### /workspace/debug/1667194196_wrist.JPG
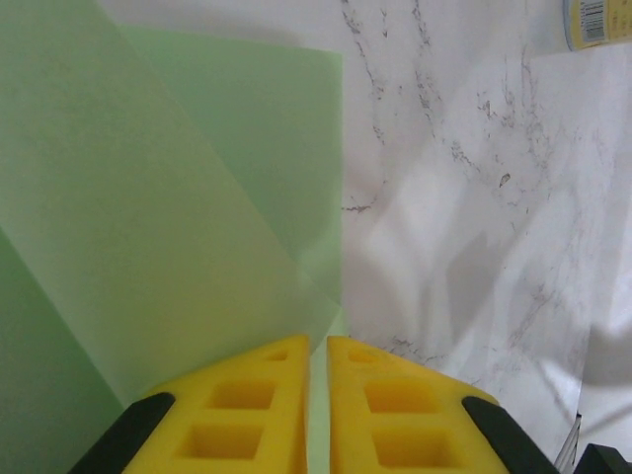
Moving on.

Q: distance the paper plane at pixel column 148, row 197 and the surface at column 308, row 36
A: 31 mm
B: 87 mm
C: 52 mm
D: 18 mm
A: C
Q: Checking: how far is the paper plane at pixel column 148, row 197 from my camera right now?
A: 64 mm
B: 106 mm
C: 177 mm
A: A
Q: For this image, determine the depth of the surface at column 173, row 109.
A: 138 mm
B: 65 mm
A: B
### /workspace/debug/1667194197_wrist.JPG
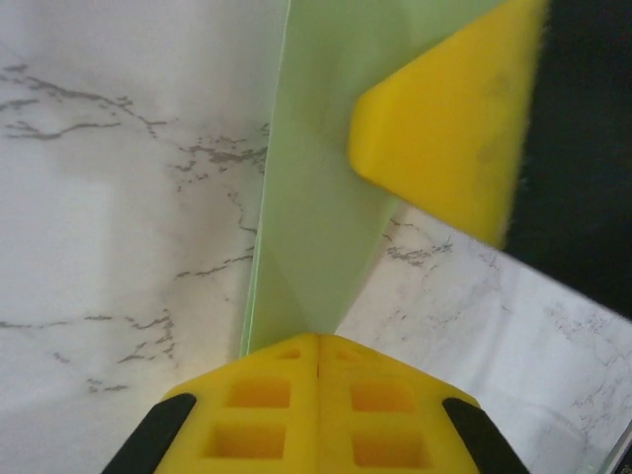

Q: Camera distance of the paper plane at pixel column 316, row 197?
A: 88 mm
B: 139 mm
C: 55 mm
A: A
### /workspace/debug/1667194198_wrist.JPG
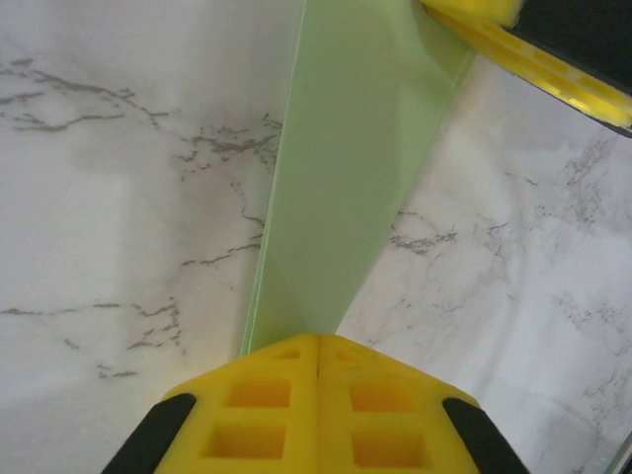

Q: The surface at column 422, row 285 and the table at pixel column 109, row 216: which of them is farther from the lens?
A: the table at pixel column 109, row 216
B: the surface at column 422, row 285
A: B
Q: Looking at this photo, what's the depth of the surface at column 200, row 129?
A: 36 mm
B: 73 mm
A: B
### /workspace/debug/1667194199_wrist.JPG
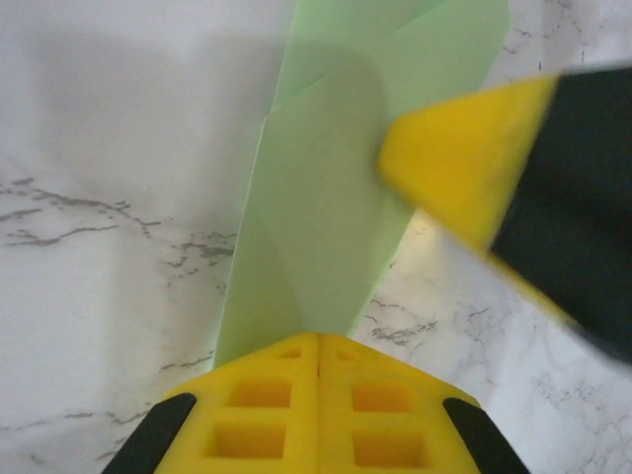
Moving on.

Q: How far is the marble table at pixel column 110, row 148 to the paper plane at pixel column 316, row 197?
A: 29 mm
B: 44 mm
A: B
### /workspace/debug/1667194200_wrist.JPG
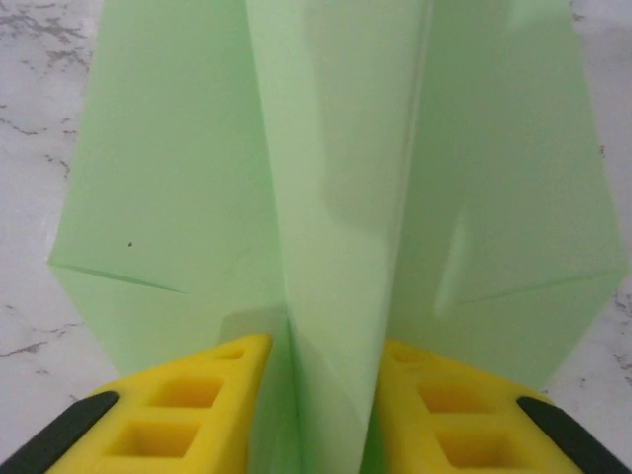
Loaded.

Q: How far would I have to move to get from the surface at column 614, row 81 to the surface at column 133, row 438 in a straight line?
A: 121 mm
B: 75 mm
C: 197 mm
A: A
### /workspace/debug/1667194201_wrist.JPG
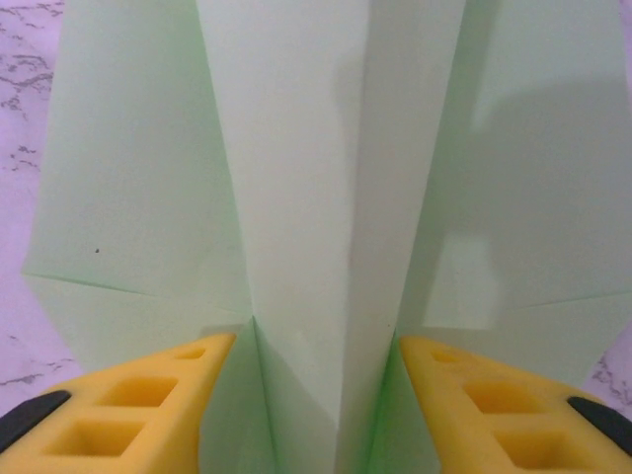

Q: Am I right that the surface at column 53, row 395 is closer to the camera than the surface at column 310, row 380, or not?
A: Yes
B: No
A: A
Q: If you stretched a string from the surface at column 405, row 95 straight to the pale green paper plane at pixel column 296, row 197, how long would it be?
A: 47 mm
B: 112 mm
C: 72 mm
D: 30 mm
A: D
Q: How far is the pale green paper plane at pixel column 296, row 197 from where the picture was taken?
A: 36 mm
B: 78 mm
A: B
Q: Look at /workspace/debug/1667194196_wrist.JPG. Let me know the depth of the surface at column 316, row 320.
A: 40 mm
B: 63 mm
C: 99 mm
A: C
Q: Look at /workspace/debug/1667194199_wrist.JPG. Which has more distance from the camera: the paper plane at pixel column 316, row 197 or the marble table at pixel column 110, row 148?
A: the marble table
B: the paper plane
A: B
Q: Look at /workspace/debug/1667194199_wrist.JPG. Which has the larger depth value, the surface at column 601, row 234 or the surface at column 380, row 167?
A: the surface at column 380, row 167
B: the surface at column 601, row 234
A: A
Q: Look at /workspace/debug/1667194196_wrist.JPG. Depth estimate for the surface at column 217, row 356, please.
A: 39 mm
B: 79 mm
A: B
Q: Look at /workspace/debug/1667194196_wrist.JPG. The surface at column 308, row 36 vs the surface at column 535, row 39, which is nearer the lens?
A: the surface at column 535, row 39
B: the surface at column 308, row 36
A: B
